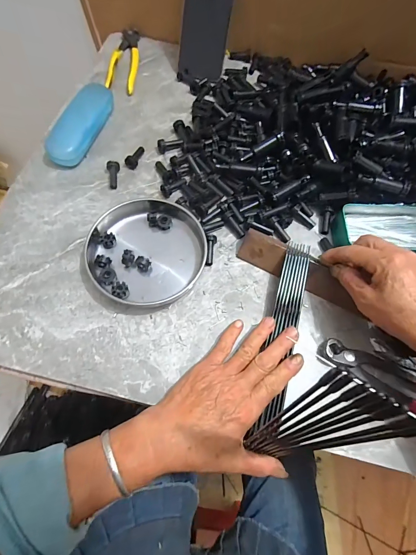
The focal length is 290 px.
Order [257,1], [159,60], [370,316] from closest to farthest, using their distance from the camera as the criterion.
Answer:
[370,316], [257,1], [159,60]

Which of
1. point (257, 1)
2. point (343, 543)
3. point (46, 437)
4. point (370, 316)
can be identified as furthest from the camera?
point (343, 543)

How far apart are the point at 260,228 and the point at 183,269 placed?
0.384 ft

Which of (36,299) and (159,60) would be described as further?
(159,60)

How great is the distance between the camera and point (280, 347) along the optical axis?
0.308 meters

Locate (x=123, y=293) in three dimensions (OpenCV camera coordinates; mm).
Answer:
(-98, 19, 340)

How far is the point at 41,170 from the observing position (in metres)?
0.422

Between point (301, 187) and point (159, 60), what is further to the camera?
point (159, 60)

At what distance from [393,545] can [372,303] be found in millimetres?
1127

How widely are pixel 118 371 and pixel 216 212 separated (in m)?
0.230

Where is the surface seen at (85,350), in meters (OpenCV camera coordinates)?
(-0.134, 0.080, 0.323)

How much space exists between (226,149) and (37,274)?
0.311 metres

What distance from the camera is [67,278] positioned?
14.00 inches

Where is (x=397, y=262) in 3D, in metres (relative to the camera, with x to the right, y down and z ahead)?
(0.175, -0.014, 0.273)

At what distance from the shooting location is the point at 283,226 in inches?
15.63

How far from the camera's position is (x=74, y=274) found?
0.359 metres

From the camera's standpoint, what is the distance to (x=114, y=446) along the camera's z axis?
0.827 ft

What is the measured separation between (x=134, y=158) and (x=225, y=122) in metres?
0.154

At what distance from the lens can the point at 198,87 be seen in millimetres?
497

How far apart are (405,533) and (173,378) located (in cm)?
115.9

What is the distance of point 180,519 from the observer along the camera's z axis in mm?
449

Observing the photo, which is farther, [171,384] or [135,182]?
[135,182]

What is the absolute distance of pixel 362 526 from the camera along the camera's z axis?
0.934m
